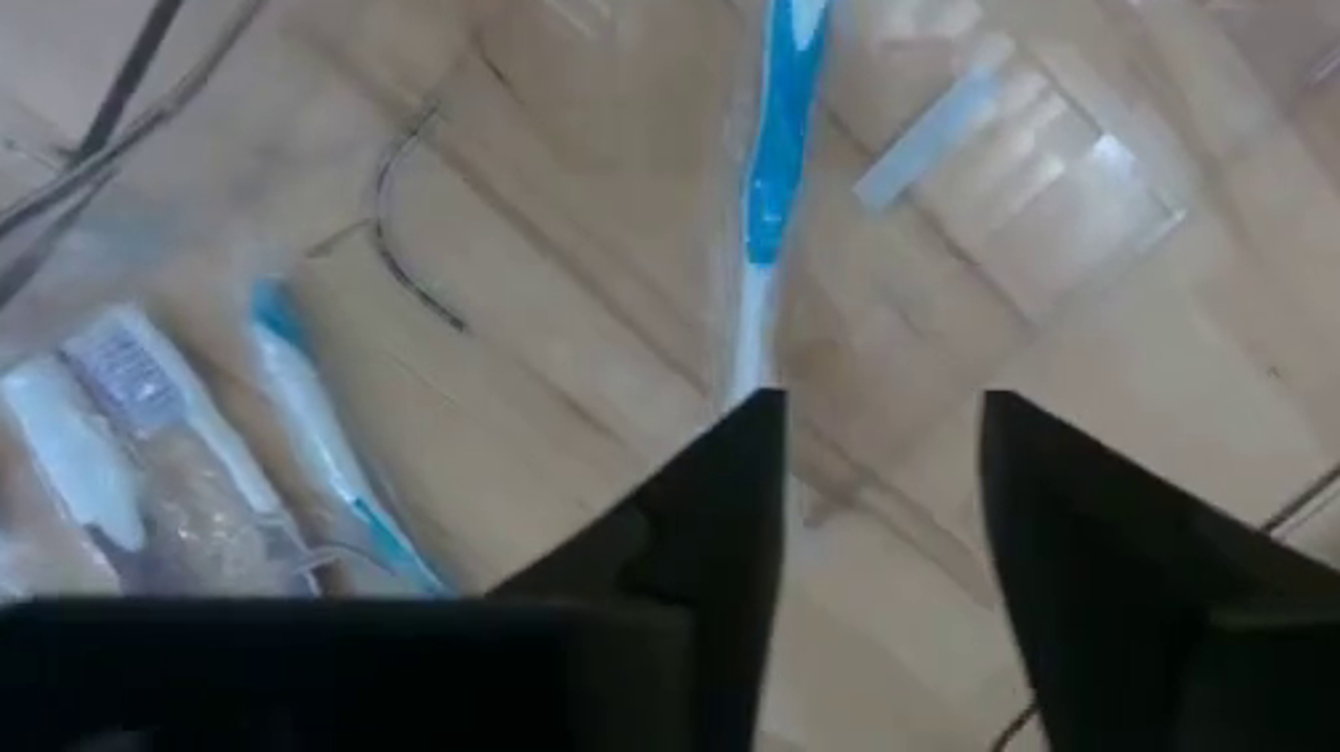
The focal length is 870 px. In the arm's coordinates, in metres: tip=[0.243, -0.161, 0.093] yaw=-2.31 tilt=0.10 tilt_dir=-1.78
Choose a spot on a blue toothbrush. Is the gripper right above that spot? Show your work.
Blue toothbrush: pixel (780, 112)
Going straight down, the gripper lands at: (804, 223)
Offset right in the image ≈ -0.006 m
Offset up in the image ≈ 0.027 m
Image right, in the arm's axes = (cos(yaw), sin(yaw)) = (cos(-2.31), sin(-2.31)) = (-0.674, -0.739)
Image up, in the arm's axes = (-sin(yaw), cos(yaw)) = (0.739, -0.674)
Move = offset right * image right + offset up * image up = -0.006 * (-0.674, -0.739) + 0.027 * (0.739, -0.674) = (0.024, -0.014) m
Goal = tip + move = (0.243, -0.161) + (0.024, -0.014) = (0.267, -0.175) m
Distance to move = sqrt(0.024^2 + (-0.014)^2) = 0.028 m
Lined up (within 0.02 m)? 0.028 >= 0.02, so no
